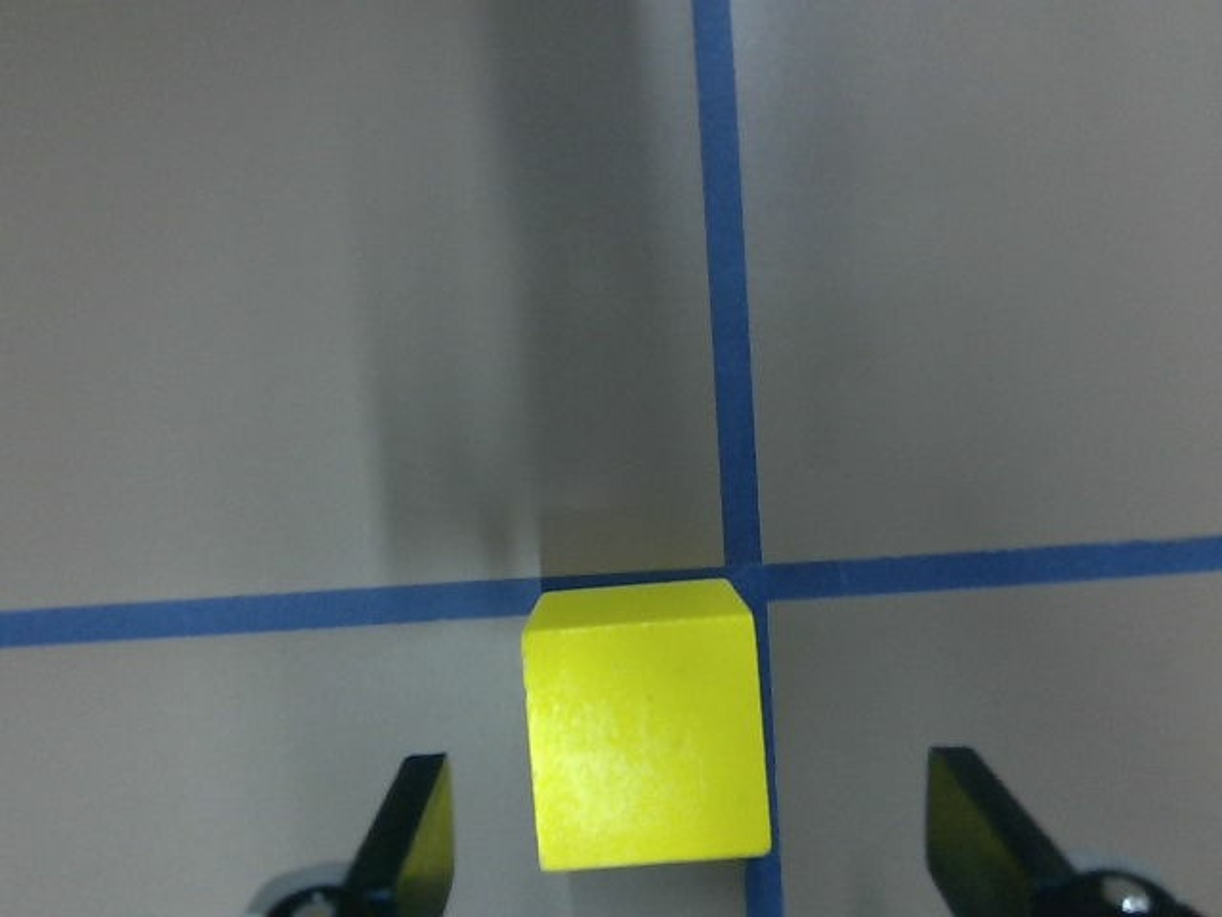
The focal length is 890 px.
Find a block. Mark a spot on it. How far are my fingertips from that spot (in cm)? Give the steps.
Where the fingertips would meet: at (684, 779), depth ≈ 16.0 cm
Block: at (642, 673), depth ≈ 18.6 cm
Forward = object depth − fingertip depth = 18.6 − 16.0 = 2.6 cm
Right of the fingertips ≈ -0.7 cm
Down from the fingertips ≈ -1.3 cm
Straight-line distance = √(forward² + right² + down²) = √(2.6² + (-0.7)² + (-1.3)²) = 3.0 cm
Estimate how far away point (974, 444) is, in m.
0.232
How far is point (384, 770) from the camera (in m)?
0.236
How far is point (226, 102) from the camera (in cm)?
23.0
